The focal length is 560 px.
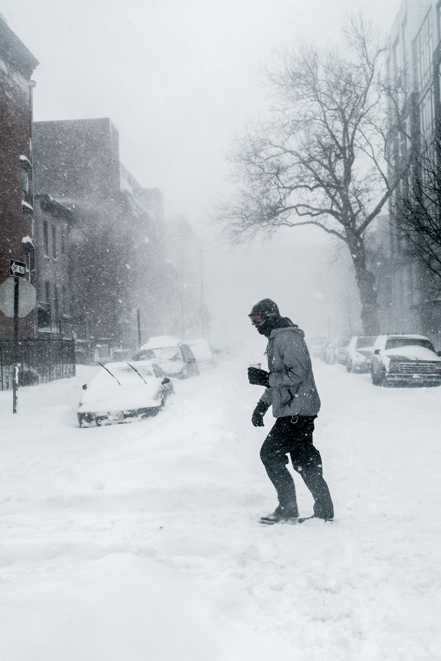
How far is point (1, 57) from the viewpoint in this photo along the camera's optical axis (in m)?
23.7

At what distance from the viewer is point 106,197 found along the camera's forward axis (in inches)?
1876

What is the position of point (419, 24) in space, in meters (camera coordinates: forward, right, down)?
(39.81, 14.05, -21.57)

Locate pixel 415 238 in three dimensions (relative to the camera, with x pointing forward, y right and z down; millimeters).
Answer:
(31938, 11048, -5193)

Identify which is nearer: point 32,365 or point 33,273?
point 32,365

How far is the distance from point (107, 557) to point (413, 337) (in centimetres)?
1719

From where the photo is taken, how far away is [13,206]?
2422 cm

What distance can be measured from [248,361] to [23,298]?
83.7ft

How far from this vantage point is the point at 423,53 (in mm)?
35969

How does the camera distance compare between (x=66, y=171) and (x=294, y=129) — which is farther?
(x=66, y=171)

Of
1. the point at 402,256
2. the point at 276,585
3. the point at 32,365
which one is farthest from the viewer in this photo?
the point at 402,256

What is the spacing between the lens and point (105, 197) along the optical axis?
4766 centimetres

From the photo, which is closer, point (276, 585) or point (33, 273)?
point (276, 585)

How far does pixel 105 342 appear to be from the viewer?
144 feet

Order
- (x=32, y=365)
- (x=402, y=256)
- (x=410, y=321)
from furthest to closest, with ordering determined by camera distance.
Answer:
(x=410, y=321), (x=402, y=256), (x=32, y=365)

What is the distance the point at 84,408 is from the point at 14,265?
2946mm

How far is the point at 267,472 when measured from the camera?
15.2ft

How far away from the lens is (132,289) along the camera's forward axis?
52.6 meters

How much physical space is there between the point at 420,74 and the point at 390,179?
39.7 ft

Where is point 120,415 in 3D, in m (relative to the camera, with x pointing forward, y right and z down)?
(10.35, -1.83, 1.56)

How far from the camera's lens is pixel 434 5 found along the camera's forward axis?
107 ft

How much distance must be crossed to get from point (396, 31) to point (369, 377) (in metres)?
35.8

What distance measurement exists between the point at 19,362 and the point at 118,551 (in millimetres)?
15299
